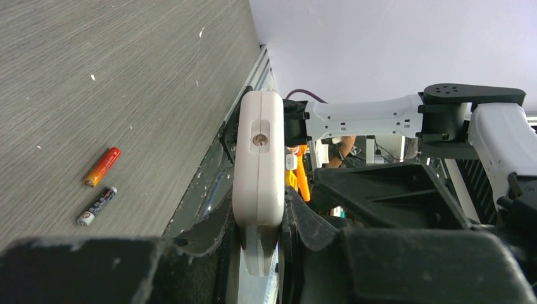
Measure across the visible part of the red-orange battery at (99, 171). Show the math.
Physical size ≈ 4.4 cm
Opposite edges: (88, 185), (118, 148)
Size in the image = √((118 − 88)² + (185 − 148)²) = 48 px
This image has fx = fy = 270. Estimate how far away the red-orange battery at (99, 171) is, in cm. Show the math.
Depth = focal length × physical size / size in the image = 270 × 4.4 / 48 = 24.8 cm
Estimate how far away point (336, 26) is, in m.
0.701
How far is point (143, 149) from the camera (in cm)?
31.3
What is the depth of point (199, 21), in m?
0.436
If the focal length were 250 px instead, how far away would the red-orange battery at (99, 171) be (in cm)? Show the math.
Depth = focal length × physical size / size in the image = 250 × 4.4 / 48 = 22.9 cm
